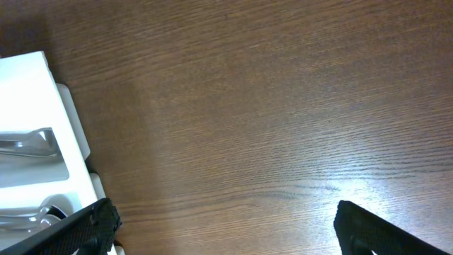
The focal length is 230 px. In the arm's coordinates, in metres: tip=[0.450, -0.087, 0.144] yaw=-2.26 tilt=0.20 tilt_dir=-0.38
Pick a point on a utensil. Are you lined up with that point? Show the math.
Utensil: pixel (35, 144)
Going straight down, the gripper lands at: (233, 125)
Offset right in the picture ≈ -0.225 m
Offset up in the picture ≈ -0.026 m
Picture right, in the arm's axes = (cos(yaw), sin(yaw)) = (cos(-2.26), sin(-2.26)) = (-0.636, -0.772)
Picture up, in the arm's axes = (-sin(yaw), cos(yaw)) = (0.772, -0.636)
Move = offset right × picture right + offset up × picture up = -0.225 × (-0.636, -0.772) + (-0.026) × (0.772, -0.636) = (0.123, 0.190) m
New position = tip + move = (0.450, -0.087) + (0.123, 0.190) = (0.573, 0.103) m
Distance to move = √(0.123² + 0.190²) = 0.226 m
Lined up (within 0.02 m)? 0.226 ≥ 0.02, so no
